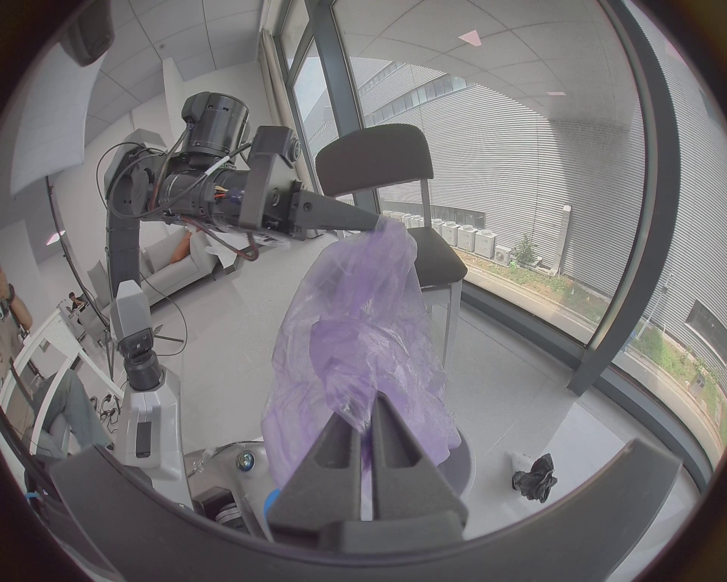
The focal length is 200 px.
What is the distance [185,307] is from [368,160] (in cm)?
235.1

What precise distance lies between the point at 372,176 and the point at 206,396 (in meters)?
1.22

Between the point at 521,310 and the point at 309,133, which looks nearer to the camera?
the point at 521,310

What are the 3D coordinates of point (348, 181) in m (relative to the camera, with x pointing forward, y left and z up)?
(0.616, 0.049, 0.370)

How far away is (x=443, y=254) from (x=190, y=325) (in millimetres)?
1951

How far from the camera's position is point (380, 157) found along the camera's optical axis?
56.6 cm

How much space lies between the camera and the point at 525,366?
1.798 ft

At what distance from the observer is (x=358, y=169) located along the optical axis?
59.2 cm

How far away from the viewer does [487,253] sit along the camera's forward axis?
2.525 feet

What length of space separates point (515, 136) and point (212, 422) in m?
1.59

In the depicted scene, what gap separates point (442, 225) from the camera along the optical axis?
0.94m

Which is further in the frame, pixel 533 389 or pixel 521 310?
pixel 521 310

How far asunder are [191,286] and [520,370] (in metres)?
3.31

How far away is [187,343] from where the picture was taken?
1.14m

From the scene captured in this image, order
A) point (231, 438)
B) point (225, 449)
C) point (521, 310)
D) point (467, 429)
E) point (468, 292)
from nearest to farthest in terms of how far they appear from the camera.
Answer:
point (225, 449), point (467, 429), point (231, 438), point (521, 310), point (468, 292)

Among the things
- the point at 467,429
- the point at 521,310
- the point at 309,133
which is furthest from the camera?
the point at 309,133

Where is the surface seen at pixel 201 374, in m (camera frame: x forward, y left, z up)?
(0.868, 0.910, -0.470)

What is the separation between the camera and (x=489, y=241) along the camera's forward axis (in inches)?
29.00

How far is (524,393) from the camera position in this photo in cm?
48.0

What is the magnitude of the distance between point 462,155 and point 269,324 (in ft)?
4.36

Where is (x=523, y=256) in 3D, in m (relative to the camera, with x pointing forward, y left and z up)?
(0.617, -0.617, 0.132)

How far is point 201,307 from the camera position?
1593mm

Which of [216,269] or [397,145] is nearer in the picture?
[397,145]
